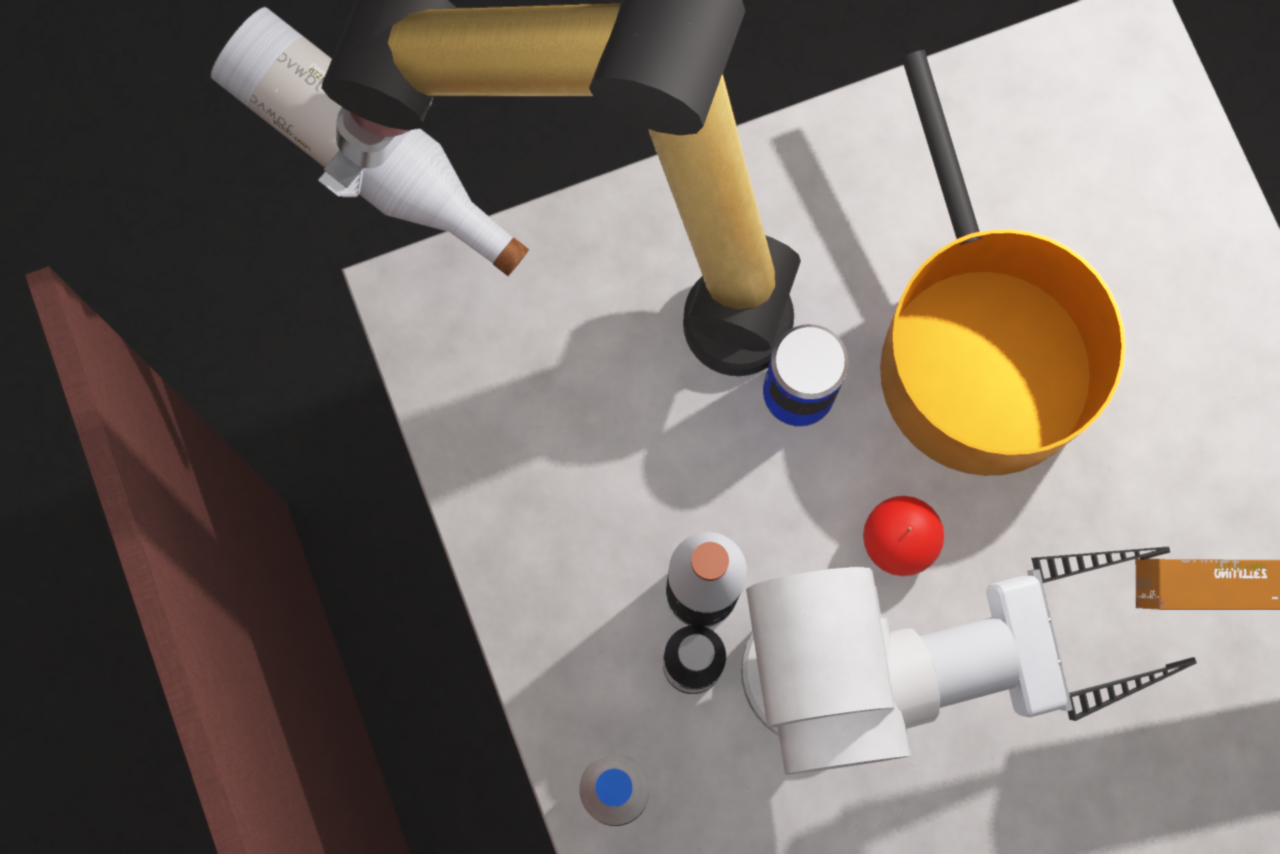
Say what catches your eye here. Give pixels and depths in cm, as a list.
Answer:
- pot (995, 332): 182.6 cm

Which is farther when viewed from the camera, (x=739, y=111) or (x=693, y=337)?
(x=739, y=111)

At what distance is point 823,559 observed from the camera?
70.33 inches

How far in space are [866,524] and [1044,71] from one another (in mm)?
479

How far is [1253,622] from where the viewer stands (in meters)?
1.78

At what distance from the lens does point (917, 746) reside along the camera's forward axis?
1752 millimetres

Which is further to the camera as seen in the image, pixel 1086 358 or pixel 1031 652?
pixel 1086 358

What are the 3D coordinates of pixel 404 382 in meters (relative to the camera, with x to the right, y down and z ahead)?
(-0.215, -0.041, 1.819)

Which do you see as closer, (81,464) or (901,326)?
(901,326)

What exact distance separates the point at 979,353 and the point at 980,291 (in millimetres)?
59

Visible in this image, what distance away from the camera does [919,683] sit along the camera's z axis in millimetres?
1521

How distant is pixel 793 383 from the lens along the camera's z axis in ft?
5.56

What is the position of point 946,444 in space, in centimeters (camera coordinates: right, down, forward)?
(26.6, 1.5, 172.5)

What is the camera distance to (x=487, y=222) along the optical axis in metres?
1.70

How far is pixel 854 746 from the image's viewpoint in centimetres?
149.1

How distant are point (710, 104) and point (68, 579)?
5.525 ft

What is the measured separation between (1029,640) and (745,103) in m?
1.41

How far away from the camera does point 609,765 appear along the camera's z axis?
1.63 m
